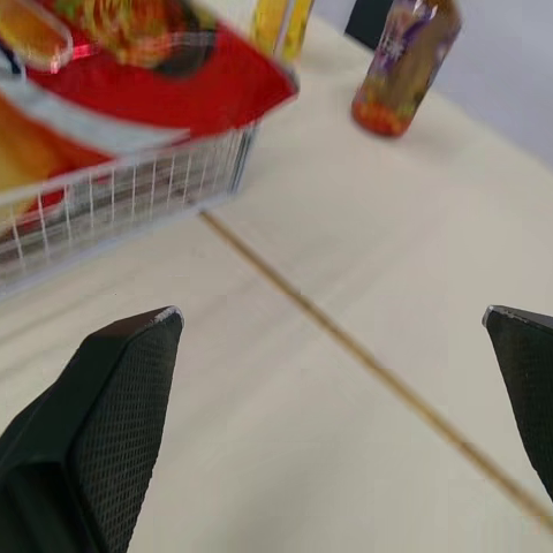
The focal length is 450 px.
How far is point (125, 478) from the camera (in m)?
0.069
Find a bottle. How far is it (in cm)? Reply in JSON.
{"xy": [422, 28], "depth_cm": 37.6}
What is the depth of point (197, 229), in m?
0.310
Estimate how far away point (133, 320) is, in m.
0.083
